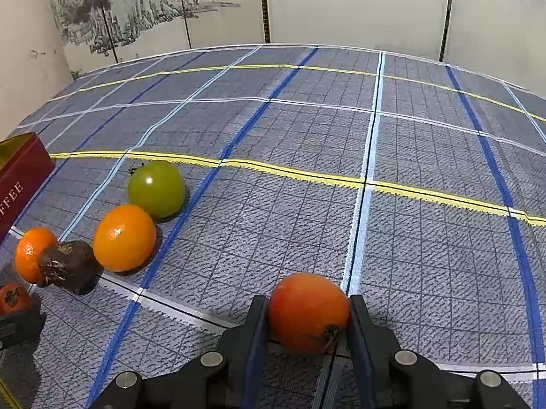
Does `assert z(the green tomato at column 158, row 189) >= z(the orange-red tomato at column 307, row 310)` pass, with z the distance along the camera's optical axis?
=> yes
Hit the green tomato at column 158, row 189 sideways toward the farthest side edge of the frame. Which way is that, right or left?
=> right
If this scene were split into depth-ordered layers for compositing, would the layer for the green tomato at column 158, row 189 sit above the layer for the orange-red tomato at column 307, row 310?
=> no
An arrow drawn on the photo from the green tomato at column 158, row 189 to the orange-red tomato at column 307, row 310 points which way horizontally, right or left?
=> right
